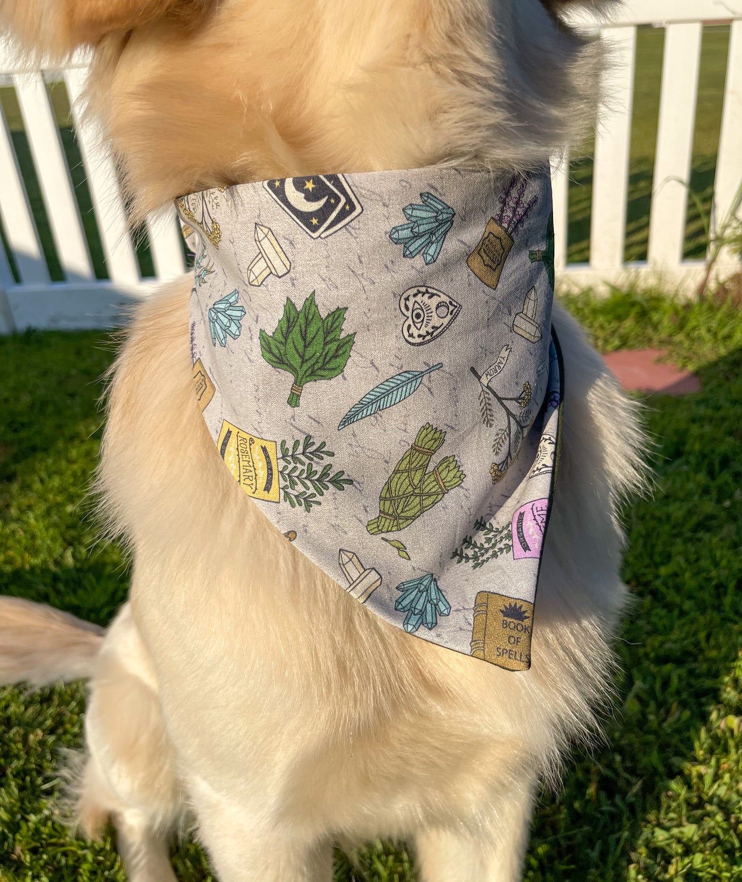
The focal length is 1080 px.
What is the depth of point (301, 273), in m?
0.473
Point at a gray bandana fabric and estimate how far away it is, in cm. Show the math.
Pixel: (389, 383)
Endpoints: (315, 175), (491, 662)
Span in pixels = sqrt((491 - 315)**2 + (662 - 175)**2) = 518 px
Physical span ~ 24.0 cm
Distance = focal length * physical span / span in pixels = 1080 * 24.0 / 518 = 50.0 cm
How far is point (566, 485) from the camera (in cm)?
57.1
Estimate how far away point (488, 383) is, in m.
0.513
